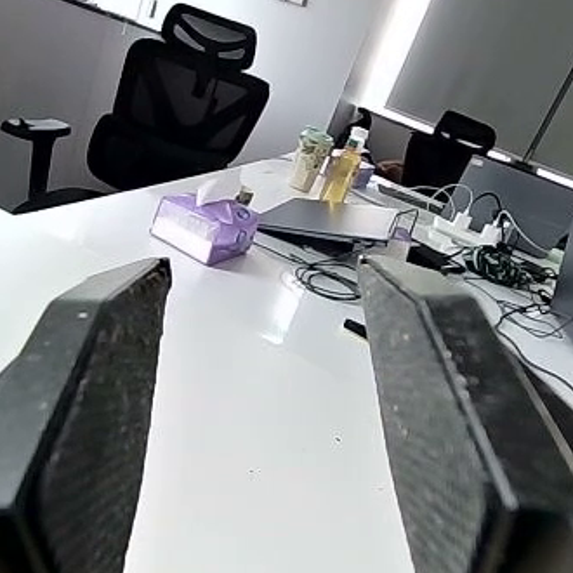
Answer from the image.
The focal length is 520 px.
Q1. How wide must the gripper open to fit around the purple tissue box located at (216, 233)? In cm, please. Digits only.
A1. 7.3

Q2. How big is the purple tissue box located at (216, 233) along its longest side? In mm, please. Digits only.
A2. 134

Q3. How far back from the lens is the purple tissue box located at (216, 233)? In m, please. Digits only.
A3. 0.655

